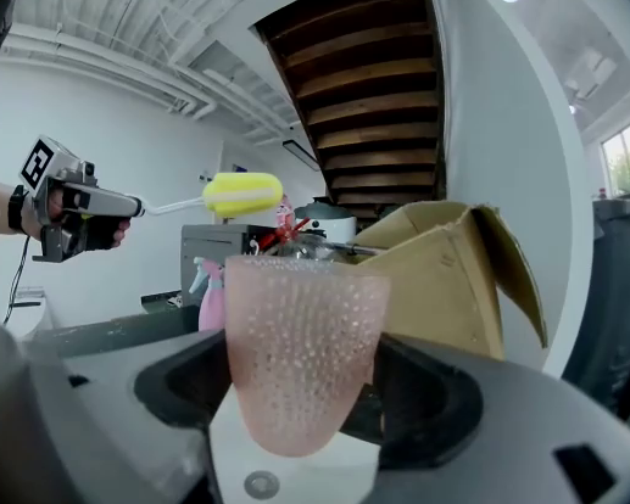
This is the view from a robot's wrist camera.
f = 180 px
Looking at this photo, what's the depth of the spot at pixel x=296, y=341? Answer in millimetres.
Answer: 66 mm from the camera.
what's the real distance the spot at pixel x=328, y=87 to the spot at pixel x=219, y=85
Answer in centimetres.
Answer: I'd say 109.1 cm.
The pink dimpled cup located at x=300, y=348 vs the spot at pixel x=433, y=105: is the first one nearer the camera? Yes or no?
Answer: Yes
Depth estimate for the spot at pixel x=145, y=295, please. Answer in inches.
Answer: I'd say 56.4 in.
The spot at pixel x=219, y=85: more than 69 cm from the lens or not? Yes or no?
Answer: Yes
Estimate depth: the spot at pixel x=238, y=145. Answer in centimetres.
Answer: Close to 230.3 cm.
